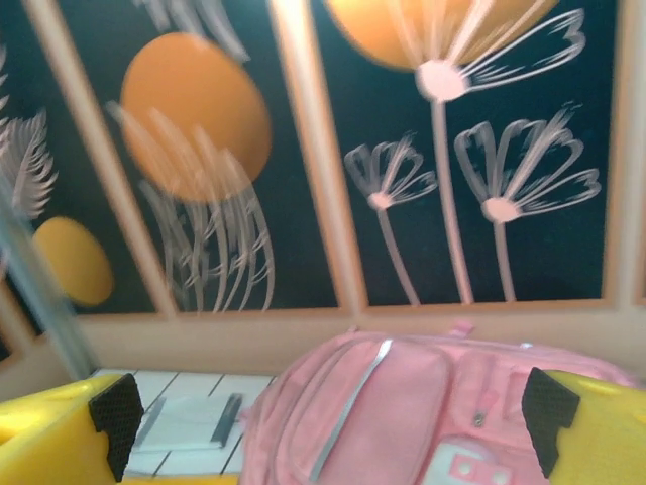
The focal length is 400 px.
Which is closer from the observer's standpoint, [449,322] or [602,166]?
[602,166]

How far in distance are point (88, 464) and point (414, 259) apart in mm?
507

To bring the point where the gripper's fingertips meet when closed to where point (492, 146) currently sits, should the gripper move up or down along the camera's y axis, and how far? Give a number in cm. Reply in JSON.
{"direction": "up", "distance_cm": 15.3}

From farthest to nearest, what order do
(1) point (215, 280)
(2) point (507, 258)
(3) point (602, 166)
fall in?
(1) point (215, 280) > (2) point (507, 258) > (3) point (602, 166)

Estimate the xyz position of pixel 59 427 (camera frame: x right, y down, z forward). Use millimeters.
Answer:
(-45, 31, 68)

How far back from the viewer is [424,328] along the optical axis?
591 millimetres

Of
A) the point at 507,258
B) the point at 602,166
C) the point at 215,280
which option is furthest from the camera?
the point at 215,280

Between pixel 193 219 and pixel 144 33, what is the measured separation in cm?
26.2

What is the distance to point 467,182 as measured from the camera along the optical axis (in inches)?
19.32

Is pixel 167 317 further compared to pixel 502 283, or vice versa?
pixel 167 317

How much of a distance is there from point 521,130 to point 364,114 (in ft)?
0.595

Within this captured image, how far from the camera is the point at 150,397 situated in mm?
693

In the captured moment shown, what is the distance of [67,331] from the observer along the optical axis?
0.797m

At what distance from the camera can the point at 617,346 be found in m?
0.521

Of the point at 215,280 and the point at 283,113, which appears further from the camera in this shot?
the point at 215,280

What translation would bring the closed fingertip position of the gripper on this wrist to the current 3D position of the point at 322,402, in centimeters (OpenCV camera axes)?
(-0.2, 15.8, 40.0)

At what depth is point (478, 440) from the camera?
0.411m

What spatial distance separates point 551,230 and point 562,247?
2.6 centimetres

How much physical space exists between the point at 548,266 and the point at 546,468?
48.5cm

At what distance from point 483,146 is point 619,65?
0.146 m

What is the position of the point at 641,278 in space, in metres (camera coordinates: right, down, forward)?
(0.389, 0.038, 0.481)

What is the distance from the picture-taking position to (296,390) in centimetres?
52.8

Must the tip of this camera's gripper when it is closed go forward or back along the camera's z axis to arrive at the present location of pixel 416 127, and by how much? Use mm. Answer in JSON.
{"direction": "forward", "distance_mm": 387}

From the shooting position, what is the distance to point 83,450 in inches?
2.91

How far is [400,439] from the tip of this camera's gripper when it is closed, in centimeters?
39.7

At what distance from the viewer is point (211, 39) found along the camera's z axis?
502mm

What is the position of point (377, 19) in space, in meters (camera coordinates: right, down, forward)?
(0.061, -0.254, 0.444)
